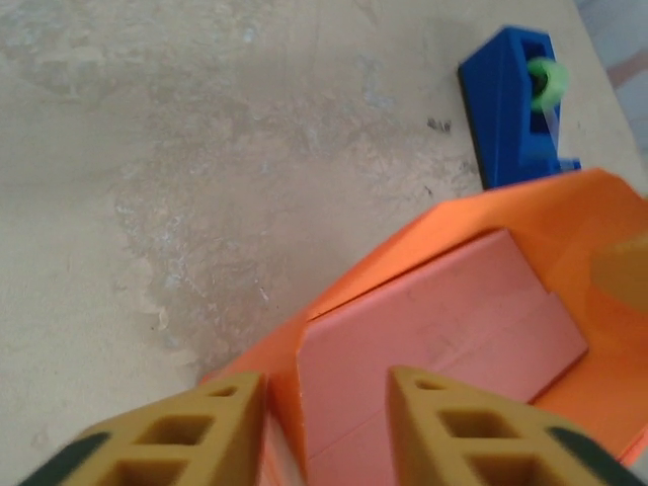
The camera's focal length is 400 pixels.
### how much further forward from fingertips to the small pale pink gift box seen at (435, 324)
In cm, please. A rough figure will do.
about 5cm

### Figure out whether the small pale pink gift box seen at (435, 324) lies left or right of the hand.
right

